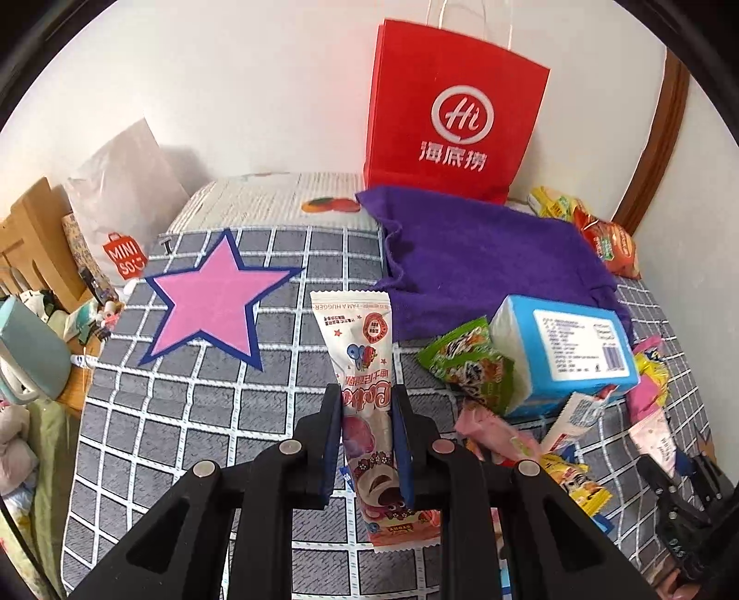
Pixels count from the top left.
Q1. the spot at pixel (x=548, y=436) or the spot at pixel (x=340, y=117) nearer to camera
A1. the spot at pixel (x=548, y=436)

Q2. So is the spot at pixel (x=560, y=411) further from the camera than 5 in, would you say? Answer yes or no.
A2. yes

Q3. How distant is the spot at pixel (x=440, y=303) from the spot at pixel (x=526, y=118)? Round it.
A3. about 12 in

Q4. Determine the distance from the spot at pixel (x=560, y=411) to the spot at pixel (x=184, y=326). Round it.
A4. about 14 in

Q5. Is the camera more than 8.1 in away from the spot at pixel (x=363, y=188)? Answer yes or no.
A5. yes

